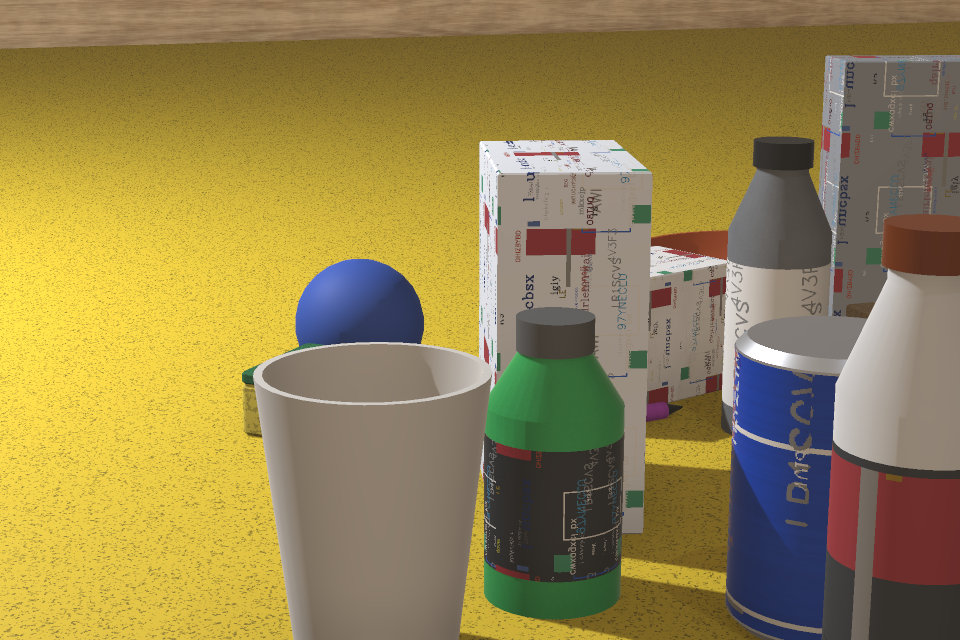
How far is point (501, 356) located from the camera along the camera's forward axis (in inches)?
27.41

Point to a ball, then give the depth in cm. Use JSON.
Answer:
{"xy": [359, 306], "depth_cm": 90.5}

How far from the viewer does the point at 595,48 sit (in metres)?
3.399

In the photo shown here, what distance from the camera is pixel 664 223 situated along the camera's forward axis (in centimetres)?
145.3

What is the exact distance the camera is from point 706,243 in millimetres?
1162

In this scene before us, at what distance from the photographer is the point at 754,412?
0.597 m

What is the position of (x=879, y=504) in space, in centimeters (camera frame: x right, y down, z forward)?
(11.9, 5.5, 49.7)

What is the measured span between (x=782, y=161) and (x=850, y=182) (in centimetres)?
14.5

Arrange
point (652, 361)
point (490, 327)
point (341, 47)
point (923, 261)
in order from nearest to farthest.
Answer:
point (923, 261) < point (490, 327) < point (652, 361) < point (341, 47)

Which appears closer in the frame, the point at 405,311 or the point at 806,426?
the point at 806,426

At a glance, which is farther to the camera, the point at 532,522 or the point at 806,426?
the point at 532,522

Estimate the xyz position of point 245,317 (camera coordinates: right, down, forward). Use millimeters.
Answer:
(-155, -2, 1108)

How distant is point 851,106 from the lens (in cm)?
94.3

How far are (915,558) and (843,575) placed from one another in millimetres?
26

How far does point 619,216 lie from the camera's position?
2.251 feet

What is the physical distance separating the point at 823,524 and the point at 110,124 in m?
1.689

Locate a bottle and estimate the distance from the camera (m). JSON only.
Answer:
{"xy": [553, 473], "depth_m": 0.619}

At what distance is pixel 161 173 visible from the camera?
1.729 metres

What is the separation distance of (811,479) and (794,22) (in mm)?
3676
